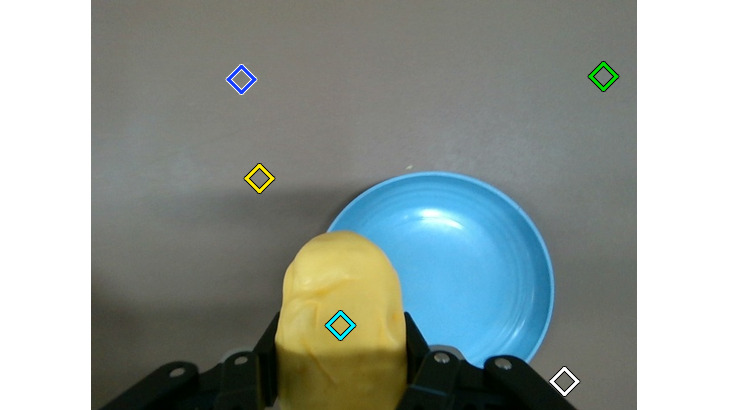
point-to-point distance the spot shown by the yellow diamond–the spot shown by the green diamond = 303 millimeters
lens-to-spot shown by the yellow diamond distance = 298 millimeters
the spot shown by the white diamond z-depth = 286 millimeters
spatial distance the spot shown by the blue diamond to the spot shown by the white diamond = 390 millimeters
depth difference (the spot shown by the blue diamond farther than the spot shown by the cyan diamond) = 172 millimeters
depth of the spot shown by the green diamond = 268 millimeters
